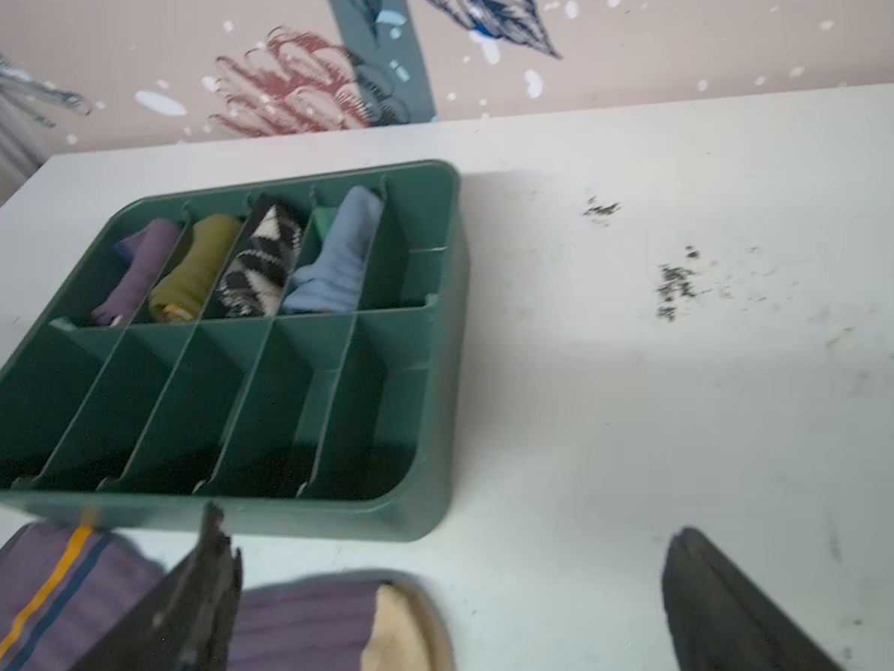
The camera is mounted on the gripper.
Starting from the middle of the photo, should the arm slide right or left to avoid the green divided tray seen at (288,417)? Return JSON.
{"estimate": "right"}
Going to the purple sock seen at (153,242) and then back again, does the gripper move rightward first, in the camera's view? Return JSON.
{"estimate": "no"}
